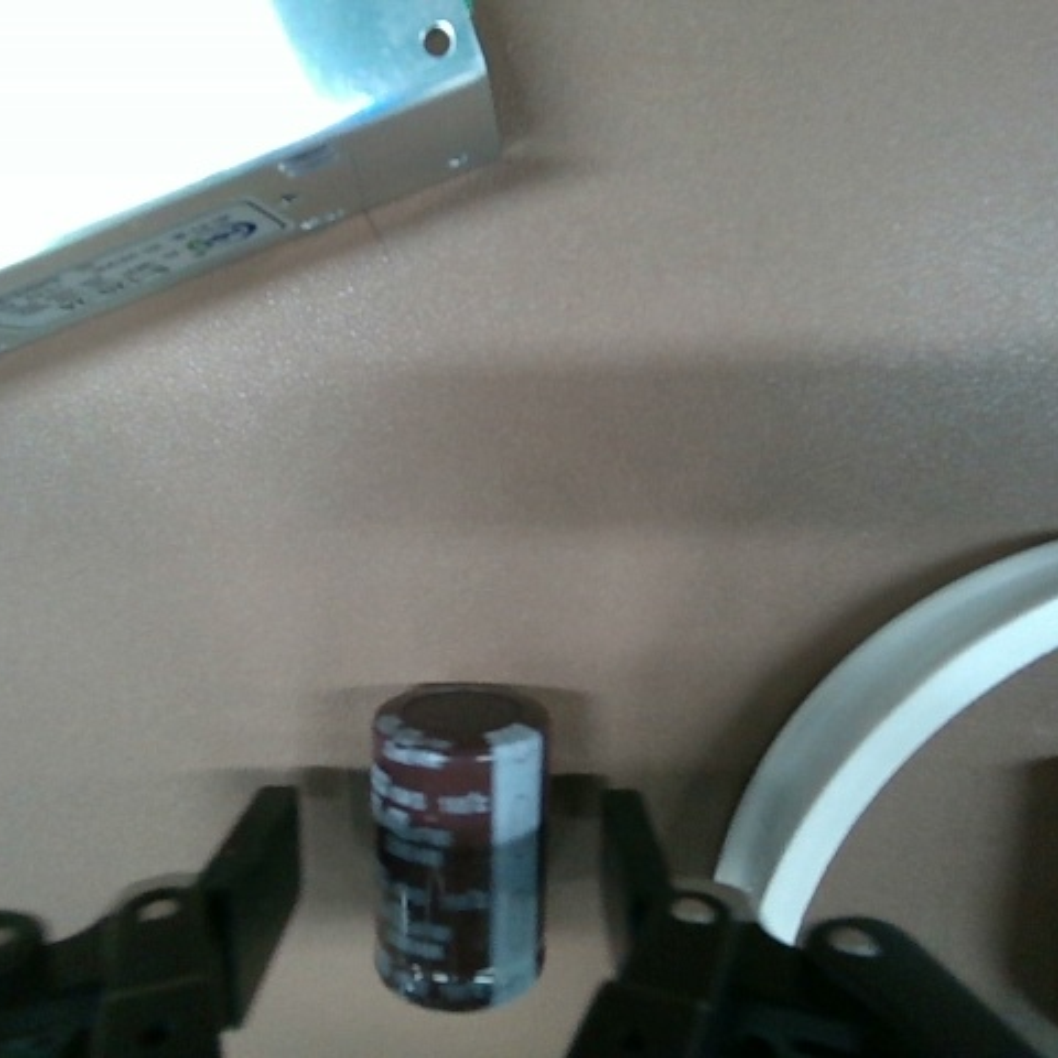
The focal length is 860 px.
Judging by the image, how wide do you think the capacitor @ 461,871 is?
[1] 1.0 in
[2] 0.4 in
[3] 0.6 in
1
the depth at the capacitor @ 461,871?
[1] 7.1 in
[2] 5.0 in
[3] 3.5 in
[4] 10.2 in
2
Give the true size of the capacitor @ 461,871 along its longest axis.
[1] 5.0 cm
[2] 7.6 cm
1
